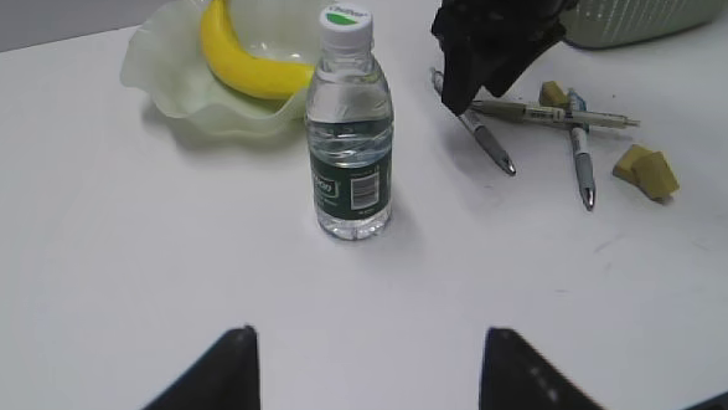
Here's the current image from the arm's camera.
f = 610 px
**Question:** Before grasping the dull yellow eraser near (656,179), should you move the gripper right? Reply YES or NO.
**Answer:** YES

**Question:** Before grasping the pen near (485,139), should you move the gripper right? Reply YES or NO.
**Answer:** YES

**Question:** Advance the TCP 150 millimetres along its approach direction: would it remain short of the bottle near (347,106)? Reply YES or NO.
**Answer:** YES

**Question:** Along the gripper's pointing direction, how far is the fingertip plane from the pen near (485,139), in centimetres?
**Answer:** 39.9 centimetres

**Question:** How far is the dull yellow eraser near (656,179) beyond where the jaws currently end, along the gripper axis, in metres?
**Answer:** 0.337 metres

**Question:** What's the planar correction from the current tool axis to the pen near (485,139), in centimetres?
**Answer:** right by 10.4 centimetres, down by 5.5 centimetres

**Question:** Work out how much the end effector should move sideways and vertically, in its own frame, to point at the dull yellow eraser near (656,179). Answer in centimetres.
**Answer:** right by 22.0 centimetres, down by 6.9 centimetres

